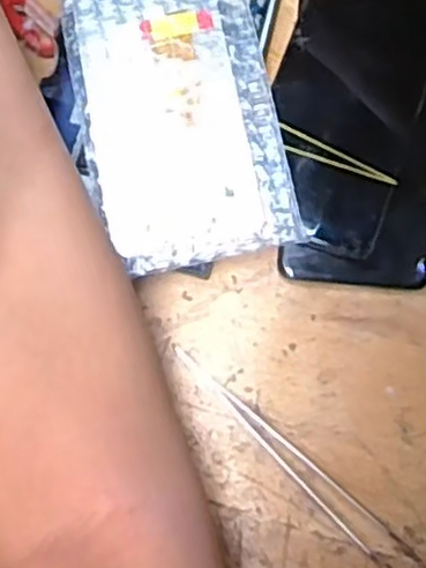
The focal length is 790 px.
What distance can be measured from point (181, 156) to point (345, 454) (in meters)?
0.156

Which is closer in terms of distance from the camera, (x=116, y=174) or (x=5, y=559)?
(x=5, y=559)

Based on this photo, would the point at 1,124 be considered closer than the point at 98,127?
Yes

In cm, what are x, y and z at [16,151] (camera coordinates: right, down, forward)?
(-7.5, -5.1, 30.6)

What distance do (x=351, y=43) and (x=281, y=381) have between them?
0.556ft

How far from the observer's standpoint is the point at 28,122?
31.4 centimetres

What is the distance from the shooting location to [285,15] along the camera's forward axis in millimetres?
406

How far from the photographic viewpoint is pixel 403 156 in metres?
0.373

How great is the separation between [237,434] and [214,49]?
18.2 centimetres

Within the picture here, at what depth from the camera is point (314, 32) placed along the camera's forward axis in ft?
1.265

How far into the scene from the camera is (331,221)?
369 mm

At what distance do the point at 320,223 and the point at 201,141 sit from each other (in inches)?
2.67

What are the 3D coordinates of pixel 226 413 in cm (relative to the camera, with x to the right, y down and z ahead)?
(0.7, 5.9, 37.3)

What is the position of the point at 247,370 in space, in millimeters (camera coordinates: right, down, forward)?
(16, 40, 376)

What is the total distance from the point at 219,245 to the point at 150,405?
81 millimetres

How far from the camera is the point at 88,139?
37.2cm

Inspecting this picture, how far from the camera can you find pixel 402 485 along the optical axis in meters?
0.362

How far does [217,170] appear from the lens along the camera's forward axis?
1.193 feet

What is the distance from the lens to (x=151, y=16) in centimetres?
37.9

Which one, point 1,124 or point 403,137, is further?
point 403,137

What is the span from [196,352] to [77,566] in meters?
0.121
